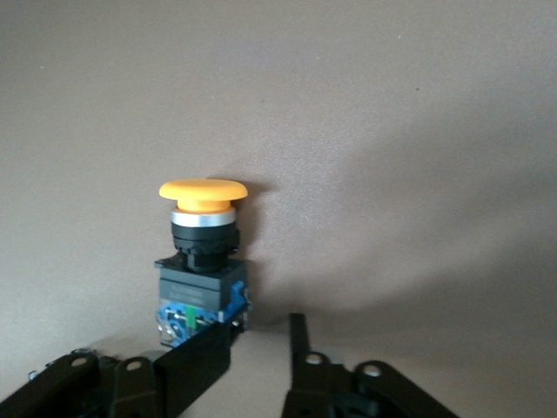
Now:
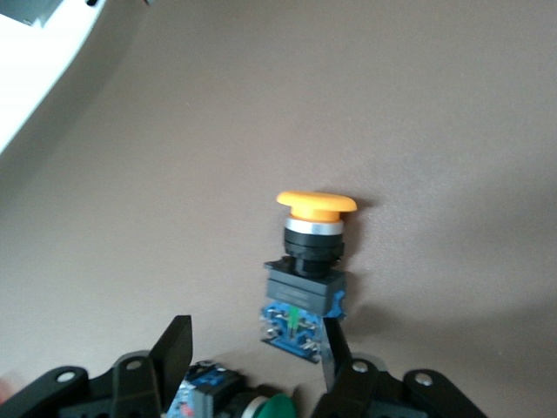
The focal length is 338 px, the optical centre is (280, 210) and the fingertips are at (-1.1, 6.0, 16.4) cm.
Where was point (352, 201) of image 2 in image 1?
[242, 186]
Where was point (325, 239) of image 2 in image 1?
[215, 230]
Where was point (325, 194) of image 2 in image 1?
[210, 181]
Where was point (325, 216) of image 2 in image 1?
[213, 206]
